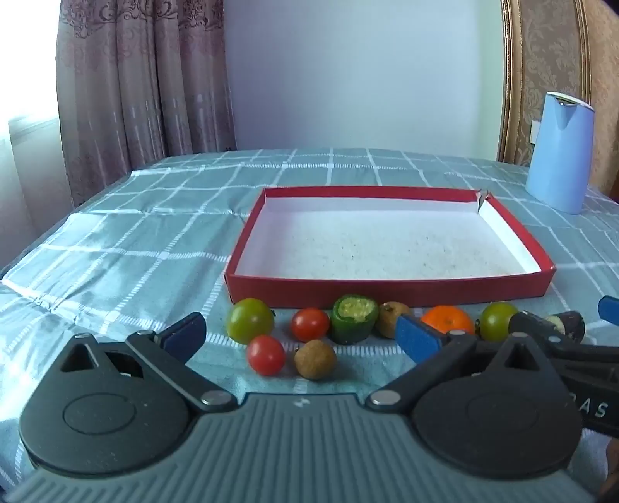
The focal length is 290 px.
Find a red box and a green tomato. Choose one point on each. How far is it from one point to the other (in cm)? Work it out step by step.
Red box: at (426, 247), depth: about 30.4 cm
Green tomato: at (250, 318), depth: about 19.3 cm
Offset in the image plane: about 18.3 cm
Depth offset = 30.4 - 19.3 = 11.1 cm
Total distance = sqrt(offset in the image plane^2 + depth offset^2) = sqrt(18.3^2 + 11.1^2) = 21.4 cm
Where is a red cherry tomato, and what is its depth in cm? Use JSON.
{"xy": [265, 351], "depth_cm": 17.6}
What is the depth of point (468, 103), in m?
0.91
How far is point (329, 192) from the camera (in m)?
0.38
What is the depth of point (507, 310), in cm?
17.4
